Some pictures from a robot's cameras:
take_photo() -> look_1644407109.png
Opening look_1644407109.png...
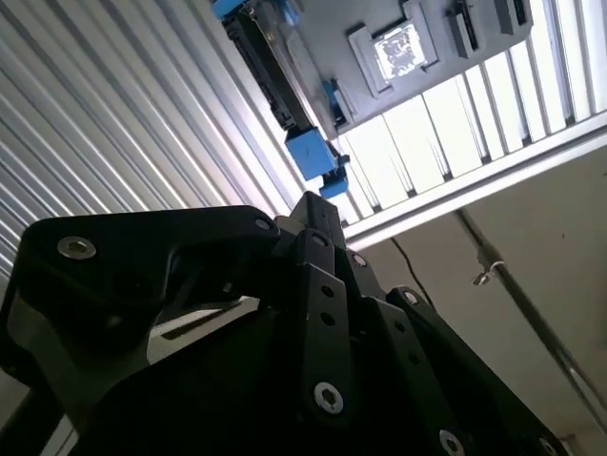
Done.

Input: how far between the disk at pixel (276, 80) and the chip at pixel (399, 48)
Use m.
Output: 0.160 meters.
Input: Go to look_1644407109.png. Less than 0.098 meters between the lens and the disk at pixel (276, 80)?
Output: No.
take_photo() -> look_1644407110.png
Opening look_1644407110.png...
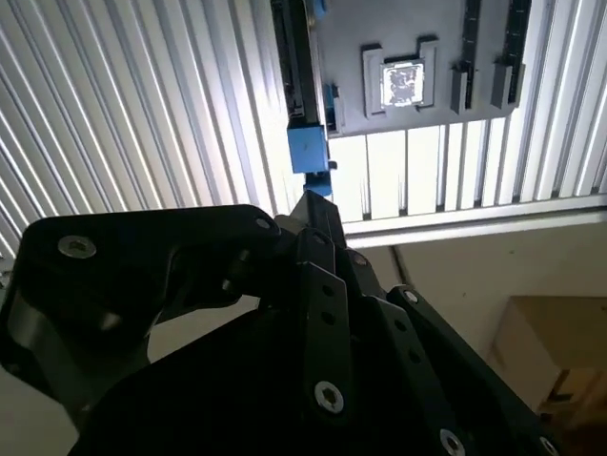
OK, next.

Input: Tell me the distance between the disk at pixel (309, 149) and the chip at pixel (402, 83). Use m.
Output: 0.159 meters.
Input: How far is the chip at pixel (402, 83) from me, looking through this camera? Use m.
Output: 0.318 meters.
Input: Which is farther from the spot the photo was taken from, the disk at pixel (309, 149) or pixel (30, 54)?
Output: Pixel (30, 54).
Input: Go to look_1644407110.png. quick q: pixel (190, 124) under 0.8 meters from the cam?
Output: Yes.
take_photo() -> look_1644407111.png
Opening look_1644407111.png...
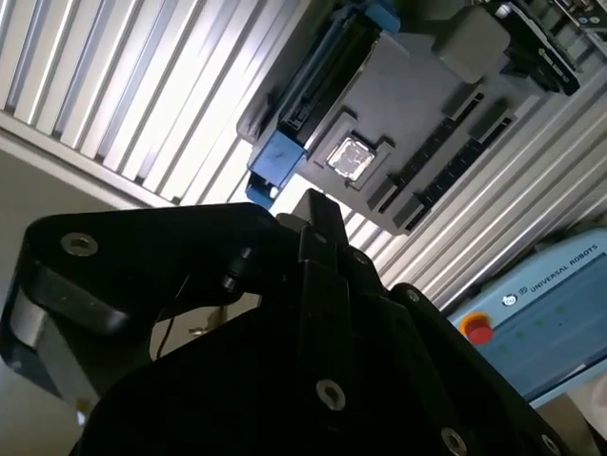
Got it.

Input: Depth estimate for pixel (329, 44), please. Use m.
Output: 0.196 meters.
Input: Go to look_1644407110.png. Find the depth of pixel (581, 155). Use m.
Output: 0.368 meters.
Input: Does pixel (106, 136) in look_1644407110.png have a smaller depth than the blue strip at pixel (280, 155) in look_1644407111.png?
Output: No.
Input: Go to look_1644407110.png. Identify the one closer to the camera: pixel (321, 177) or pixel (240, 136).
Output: Pixel (321, 177).
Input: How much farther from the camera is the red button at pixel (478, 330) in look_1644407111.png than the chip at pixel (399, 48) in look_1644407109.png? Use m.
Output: 0.116 meters.
